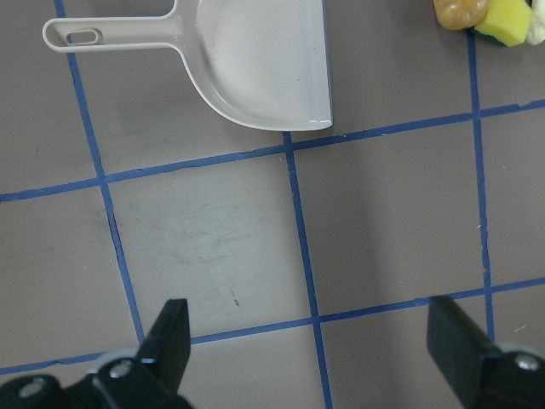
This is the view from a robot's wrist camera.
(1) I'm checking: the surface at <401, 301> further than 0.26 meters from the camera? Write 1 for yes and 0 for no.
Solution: 1
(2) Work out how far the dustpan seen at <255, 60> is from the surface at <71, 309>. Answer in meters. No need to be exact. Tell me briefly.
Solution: About 0.40 meters.
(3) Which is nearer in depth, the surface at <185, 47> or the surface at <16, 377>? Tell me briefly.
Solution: It's the surface at <185, 47>.
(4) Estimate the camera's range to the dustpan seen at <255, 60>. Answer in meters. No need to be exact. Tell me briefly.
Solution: The depth is 0.47 meters.
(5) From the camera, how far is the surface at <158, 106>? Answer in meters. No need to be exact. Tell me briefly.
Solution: Around 0.48 meters.
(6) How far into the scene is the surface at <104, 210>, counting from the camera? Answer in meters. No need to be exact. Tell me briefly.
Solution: Around 0.51 meters.
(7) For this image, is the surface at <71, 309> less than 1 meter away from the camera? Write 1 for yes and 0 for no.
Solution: 1
